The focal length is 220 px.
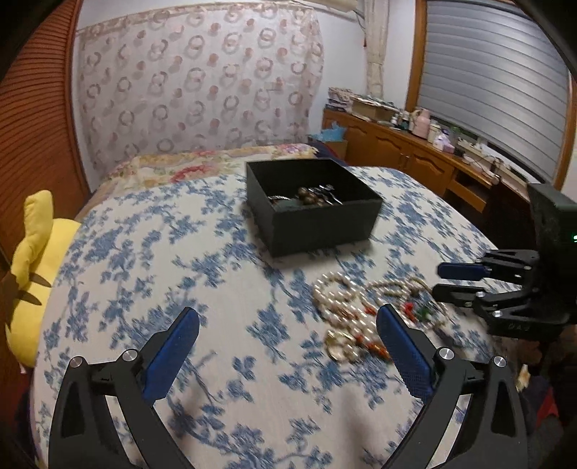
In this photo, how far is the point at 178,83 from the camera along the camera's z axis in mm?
1333

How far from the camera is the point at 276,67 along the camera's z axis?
154.9 cm

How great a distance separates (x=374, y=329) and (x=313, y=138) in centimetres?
205.2

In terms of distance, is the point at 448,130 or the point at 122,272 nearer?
the point at 122,272

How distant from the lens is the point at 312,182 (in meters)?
0.318

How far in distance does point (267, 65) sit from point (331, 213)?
2.078 metres

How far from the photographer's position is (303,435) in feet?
0.340

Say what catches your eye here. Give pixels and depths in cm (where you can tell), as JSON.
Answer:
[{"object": "black open box", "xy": [317, 220], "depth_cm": 20.9}, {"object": "yellow plush toy", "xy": [32, 274]}, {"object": "wooden dresser", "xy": [415, 155], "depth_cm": 124.5}, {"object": "patterned curtain", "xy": [198, 87], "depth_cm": 143.9}]

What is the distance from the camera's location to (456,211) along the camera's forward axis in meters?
0.365

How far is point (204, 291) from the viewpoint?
18.5cm

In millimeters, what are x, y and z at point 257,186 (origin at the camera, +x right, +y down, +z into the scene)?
(-32, -62, 226)

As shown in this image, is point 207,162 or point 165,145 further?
point 165,145

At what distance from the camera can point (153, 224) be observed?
0.252m

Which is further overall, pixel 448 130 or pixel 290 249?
pixel 448 130

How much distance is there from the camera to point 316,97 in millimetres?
1906

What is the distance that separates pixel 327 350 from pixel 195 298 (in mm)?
118

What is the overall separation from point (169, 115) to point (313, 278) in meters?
2.023

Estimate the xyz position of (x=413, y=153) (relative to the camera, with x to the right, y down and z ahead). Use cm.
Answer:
(86.1, -62.8, 125.2)
